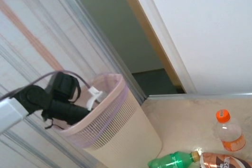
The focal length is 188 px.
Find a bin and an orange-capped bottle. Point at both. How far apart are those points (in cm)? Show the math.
Bin: pixel (121, 136), depth: about 54.6 cm
Orange-capped bottle: pixel (227, 129), depth: about 45.1 cm
Difference in the image plane: about 27.1 cm
Depth difference = 54.6 - 45.1 = 9.5 cm
Straight-line distance = sqrt(difference in the image plane^2 + depth difference^2) = sqrt(27.1^2 + 9.5^2) = 28.7 cm
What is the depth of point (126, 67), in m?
0.979
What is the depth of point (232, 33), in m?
0.625
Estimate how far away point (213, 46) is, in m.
0.697
